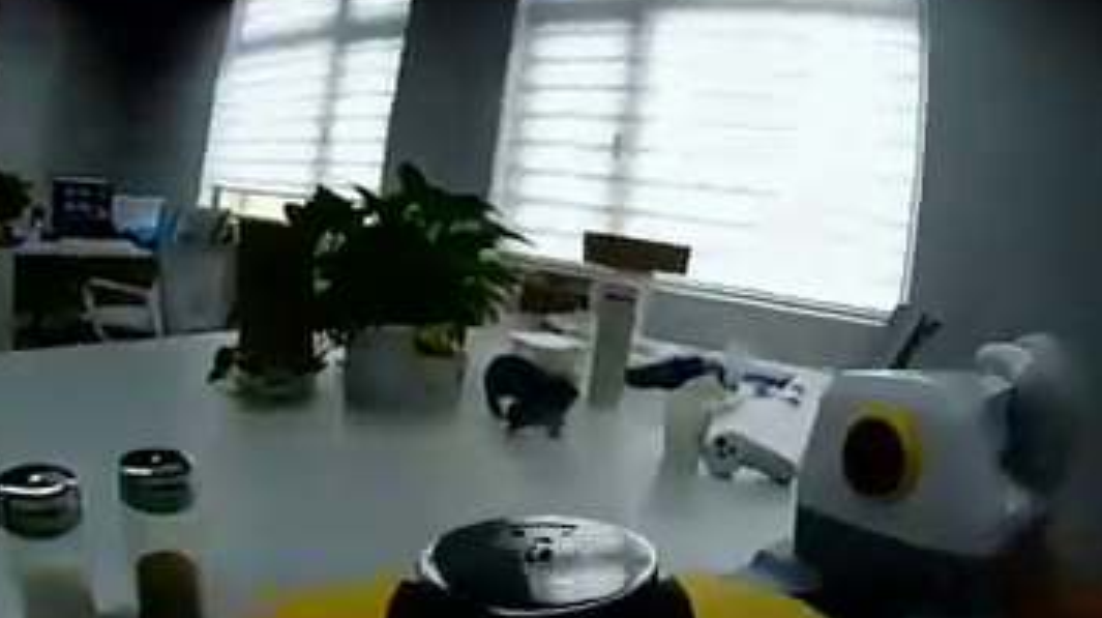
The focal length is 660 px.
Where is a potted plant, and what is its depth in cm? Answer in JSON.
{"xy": [411, 271], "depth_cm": 96.3}
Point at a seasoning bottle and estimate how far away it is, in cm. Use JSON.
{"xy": [38, 495], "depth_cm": 26.5}
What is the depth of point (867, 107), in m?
2.091
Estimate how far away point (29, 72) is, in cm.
354.7
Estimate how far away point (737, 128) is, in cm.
233.9
